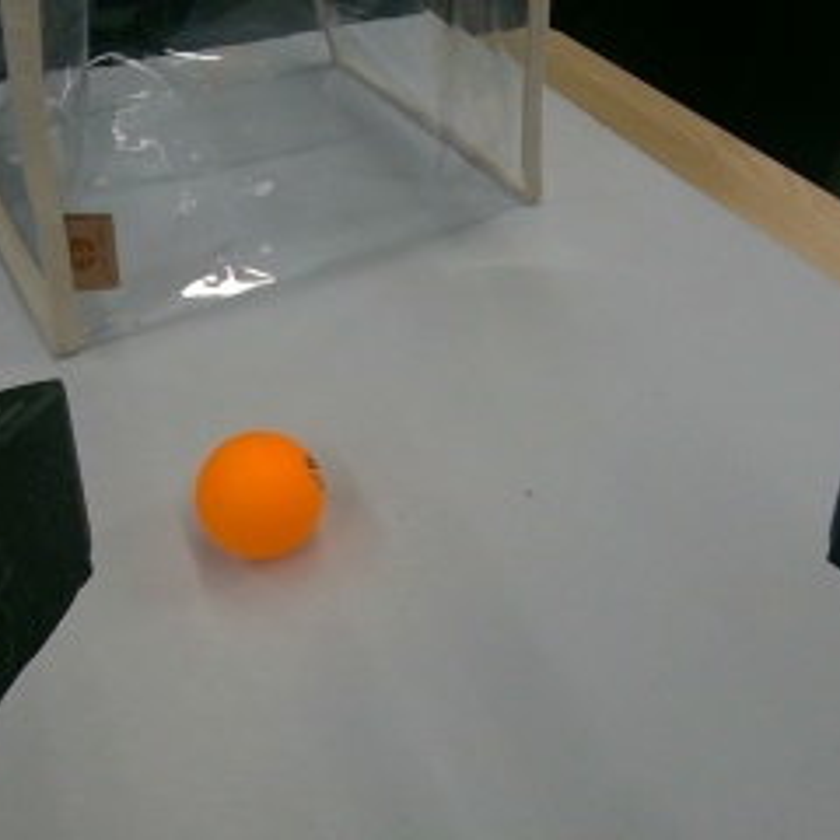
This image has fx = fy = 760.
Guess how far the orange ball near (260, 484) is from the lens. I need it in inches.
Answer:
I'd say 8.9 inches.
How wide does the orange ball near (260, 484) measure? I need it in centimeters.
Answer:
My estimate is 3.8 centimeters.
